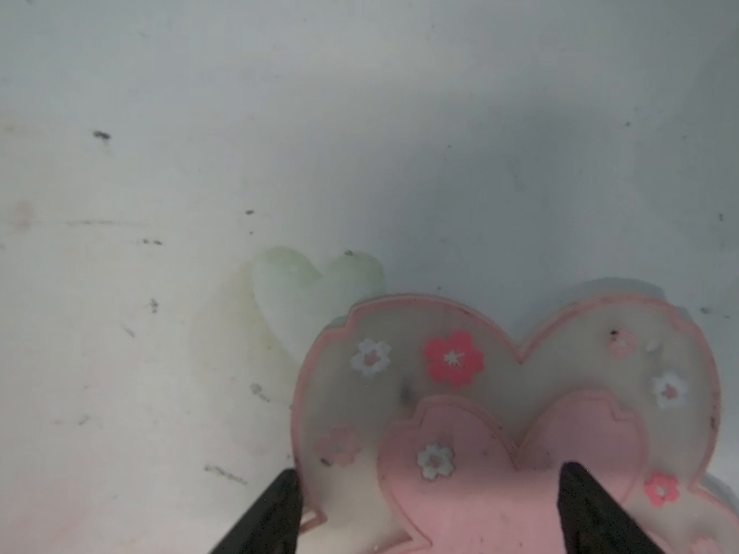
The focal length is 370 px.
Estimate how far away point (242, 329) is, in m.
0.097
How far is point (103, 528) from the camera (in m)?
0.095
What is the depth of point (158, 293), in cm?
9.4
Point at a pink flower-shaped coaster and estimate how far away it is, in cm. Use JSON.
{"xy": [441, 419], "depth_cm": 10.4}
